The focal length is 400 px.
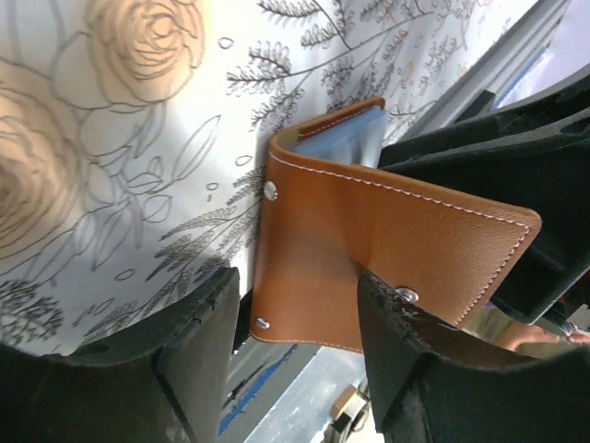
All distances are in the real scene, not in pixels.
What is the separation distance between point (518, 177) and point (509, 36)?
23.3cm

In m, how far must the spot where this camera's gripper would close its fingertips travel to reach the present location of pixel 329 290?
0.016

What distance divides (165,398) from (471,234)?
0.315 feet

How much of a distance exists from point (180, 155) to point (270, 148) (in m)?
0.034

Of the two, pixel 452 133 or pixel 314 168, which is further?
pixel 452 133

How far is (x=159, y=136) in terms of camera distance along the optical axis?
94 millimetres

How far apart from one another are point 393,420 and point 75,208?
0.274 feet

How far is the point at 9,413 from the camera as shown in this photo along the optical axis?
3.8cm

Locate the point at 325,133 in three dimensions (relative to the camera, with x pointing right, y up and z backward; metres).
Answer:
(0.011, 0.031, -0.141)

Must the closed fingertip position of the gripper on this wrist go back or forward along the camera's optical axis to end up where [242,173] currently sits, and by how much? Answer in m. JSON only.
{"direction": "back", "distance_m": 0.023}

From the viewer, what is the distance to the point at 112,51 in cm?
7.5

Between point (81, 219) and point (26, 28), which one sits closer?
point (26, 28)

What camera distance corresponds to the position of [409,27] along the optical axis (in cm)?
16.5

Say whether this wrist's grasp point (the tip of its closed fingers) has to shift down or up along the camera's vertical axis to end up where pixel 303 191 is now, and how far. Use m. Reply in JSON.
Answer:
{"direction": "up", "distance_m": 0.030}

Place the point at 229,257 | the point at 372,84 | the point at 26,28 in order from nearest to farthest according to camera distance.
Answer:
the point at 26,28 → the point at 229,257 → the point at 372,84

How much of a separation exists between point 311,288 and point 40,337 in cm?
9.2

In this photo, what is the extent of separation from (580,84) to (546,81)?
43.5cm

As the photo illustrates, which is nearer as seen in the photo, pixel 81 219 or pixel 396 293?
pixel 81 219

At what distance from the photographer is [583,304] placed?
0.422ft

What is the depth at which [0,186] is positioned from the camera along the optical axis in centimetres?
7.2

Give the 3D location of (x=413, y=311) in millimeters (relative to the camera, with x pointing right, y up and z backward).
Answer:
(30, -23, -99)

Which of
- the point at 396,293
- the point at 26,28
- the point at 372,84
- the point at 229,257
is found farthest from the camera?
the point at 372,84

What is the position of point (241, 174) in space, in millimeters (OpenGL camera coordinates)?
(-17, 15, -126)

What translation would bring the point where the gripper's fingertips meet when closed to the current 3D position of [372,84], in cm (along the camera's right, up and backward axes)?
(3.3, 7.8, -1.7)

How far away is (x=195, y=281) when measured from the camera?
0.137 metres

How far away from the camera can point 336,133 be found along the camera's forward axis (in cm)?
14.3

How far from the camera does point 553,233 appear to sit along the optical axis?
128 millimetres
